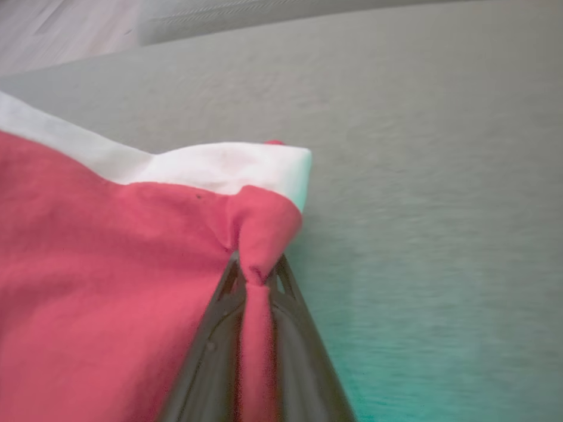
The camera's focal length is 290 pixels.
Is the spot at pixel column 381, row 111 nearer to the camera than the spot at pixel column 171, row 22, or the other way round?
spot at pixel column 381, row 111

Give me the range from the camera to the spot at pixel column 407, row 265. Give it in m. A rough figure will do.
0.12

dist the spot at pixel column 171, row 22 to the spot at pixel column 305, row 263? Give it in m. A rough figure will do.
0.41

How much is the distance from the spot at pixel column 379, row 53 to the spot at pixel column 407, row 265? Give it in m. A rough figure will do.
0.15

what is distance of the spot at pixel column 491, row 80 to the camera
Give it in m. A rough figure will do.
0.18

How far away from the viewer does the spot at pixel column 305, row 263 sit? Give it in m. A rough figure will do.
0.12

